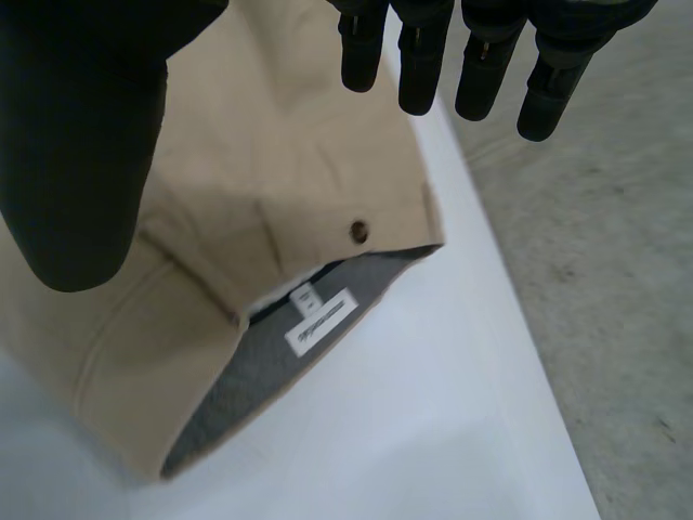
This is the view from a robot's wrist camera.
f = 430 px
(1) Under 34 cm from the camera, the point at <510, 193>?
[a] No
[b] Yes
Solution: a
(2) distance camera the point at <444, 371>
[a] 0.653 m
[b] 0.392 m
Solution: b
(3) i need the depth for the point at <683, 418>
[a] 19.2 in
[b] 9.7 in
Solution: a
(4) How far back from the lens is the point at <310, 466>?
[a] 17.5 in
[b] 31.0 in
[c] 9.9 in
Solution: c
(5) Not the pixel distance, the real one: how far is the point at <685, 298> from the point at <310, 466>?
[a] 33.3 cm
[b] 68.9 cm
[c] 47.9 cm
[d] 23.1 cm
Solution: c
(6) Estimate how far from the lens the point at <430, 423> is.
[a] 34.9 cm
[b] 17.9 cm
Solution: a
